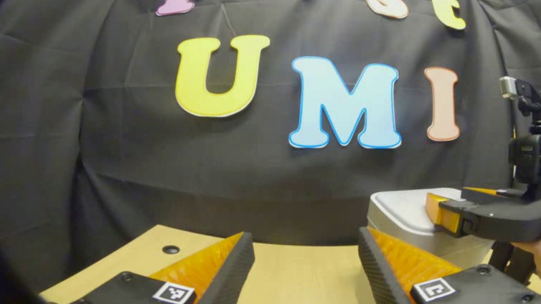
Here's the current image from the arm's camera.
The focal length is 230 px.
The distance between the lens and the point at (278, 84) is 75 centimeters.
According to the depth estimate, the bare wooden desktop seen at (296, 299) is 46 centimeters from the camera.
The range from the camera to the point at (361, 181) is 72 centimeters.
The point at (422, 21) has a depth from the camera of 70 centimeters.
